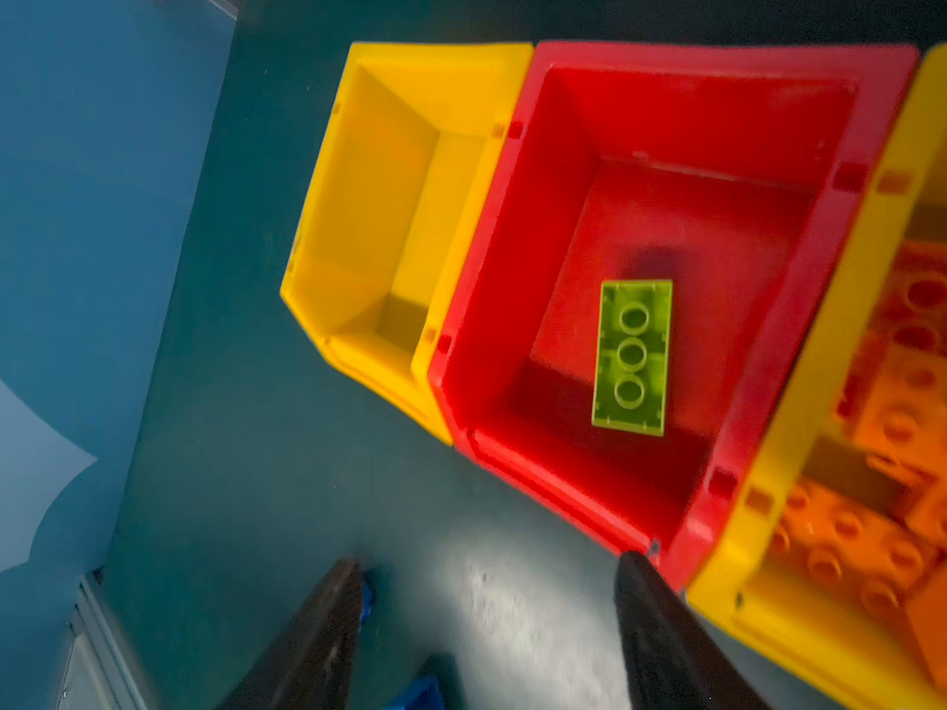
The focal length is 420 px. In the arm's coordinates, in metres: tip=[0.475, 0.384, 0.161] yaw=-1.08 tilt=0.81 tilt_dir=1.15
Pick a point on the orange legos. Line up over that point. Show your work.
Orange legos: at (934, 449)
Going straight down, the gripper lands at: (589, 500)
Error right in the image ≈ 0.104 m
Error up in the image ≈ 0.025 m
Image right, in the arm's axes = (cos(yaw), sin(yaw)) = (cos(-1.08), sin(-1.08)) = (0.471, -0.882)
Image up, in the arm's axes = (-sin(yaw), cos(yaw)) = (0.882, 0.471)
Move = error right * image right + error up * image up = 0.104 * (0.471, -0.882) + 0.025 * (0.882, 0.471) = (0.071, -0.080) m
Target = tip + move = (0.475, 0.384) + (0.071, -0.080) = (0.546, 0.304) m
Length of the move = sqrt(0.071^2 + (-0.080)^2) = 0.107 m
Lined up already (within 0.02 m)? 0.107 >= 0.02, so no
